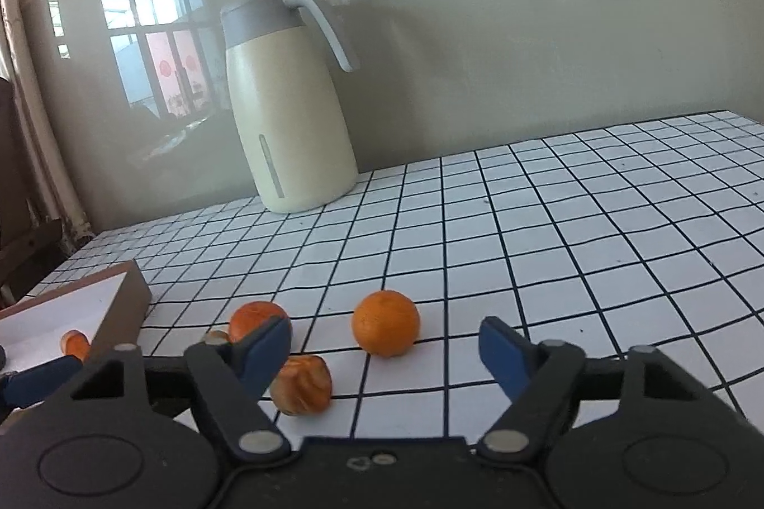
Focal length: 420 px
1. A list sorted from nearest to farthest from the camera puts the jug before the orange at x=387, y=318. Is that order correct or wrong?
A. wrong
B. correct
A
2. If the picture were reflected across its vertical centre line, is the orange at x=387, y=318 then to the right or left of the grey lid?
A. right
B. left
B
3. If the screen darkens row by row starting at the bottom, which of the black grid or the grey lid goes dark first?
A. the grey lid
B. the black grid
B
4. If a spotlight crossed the photo starting at the left edge, would it light the grey lid after or before lighting the centre?
A. after
B. before
B
5. With a depth crop keeping only points closer than some threshold, which of the jug or the orange at x=387, y=318 could be kept while the other is removed?
A. the orange
B. the jug
A
6. To get the black grid sliding toward the orange at x=387, y=318, which side of it do I hit, left or right, camera view?
A. left
B. right
B
